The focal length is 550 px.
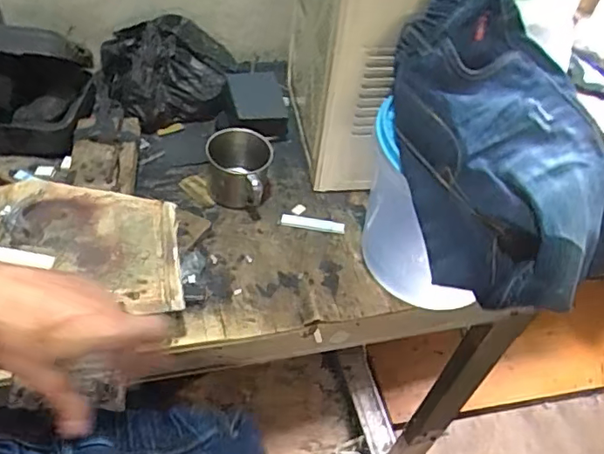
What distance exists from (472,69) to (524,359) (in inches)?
49.65

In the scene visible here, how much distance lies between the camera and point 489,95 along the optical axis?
52.0 cm

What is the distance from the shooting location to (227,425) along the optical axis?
0.53m

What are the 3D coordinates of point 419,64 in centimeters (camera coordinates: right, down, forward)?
(11.3, -15.7, 53.3)

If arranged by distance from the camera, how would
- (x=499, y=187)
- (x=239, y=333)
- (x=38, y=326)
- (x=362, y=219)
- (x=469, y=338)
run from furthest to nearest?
(x=469, y=338) > (x=362, y=219) > (x=239, y=333) > (x=499, y=187) > (x=38, y=326)

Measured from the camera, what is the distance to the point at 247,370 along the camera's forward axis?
1.44 metres

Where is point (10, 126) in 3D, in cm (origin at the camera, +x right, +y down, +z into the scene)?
(-36.9, -12.7, 69.9)

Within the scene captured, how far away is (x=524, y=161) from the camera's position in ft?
1.60

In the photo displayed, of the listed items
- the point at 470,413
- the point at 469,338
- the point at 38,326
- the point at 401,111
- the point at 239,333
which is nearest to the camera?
the point at 38,326

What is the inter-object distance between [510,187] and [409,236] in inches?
8.96

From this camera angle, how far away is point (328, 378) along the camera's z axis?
4.759 feet

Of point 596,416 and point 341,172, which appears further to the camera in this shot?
point 596,416

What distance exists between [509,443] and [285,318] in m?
1.08

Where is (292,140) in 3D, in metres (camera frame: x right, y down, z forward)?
(-0.014, -0.132, 0.838)

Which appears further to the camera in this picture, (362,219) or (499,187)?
(362,219)

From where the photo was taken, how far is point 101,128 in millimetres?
725

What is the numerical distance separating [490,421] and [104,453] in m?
1.27

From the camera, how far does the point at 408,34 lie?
571 millimetres

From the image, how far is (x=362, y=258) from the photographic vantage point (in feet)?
2.29

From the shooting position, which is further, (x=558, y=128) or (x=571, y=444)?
(x=571, y=444)

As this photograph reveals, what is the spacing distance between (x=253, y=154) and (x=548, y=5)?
394 mm

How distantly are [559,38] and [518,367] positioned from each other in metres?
1.19

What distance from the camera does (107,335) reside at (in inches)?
15.69
